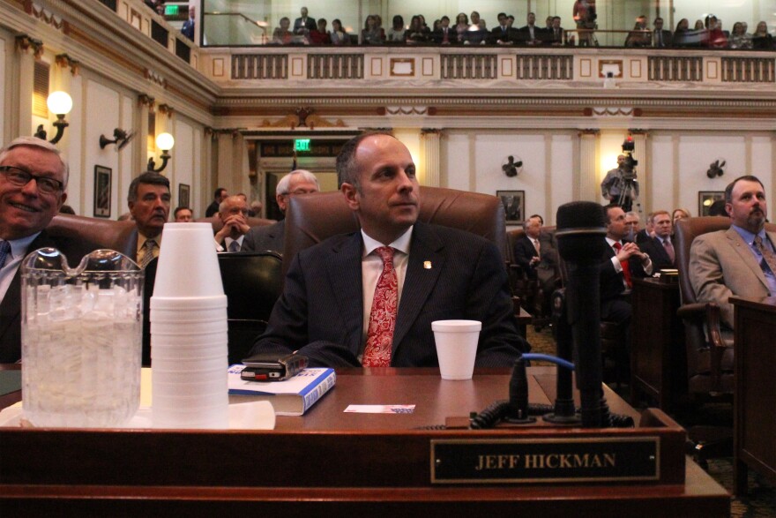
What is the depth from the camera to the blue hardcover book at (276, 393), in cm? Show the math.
Edges: (228, 382), (334, 387)
Real size across the line of sight ≈ 15.0 cm
Size in pixels = sqrt((334 - 228)^2 + (387 - 382)^2) = 106 px
Focal length ≈ 750 px
Depth = focal length * real size / size in pixels = 750 * 15.0 / 106 = 106.1 cm
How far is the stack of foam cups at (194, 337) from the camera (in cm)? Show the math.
Edges: (189, 222), (189, 428)
Real size across the line of sight ≈ 22.4 cm
Size in pixels = 428 - 222 = 206 px
Depth = focal length * real size / size in pixels = 750 * 22.4 / 206 = 81.6 cm
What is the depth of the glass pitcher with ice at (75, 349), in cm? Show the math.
Edges: (95, 249), (95, 427)
Real size across the line of sight ≈ 20.2 cm
Size in pixels = 427 - 249 = 178 px
Depth = focal length * real size / size in pixels = 750 * 20.2 / 178 = 85.1 cm
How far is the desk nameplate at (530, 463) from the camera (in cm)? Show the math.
Edges: (429, 462), (660, 459)
Real size across the line of sight ≈ 22.7 cm
Size in pixels = sqrt((660 - 429)^2 + (462 - 459)^2) = 231 px
Depth = focal length * real size / size in pixels = 750 * 22.7 / 231 = 73.7 cm
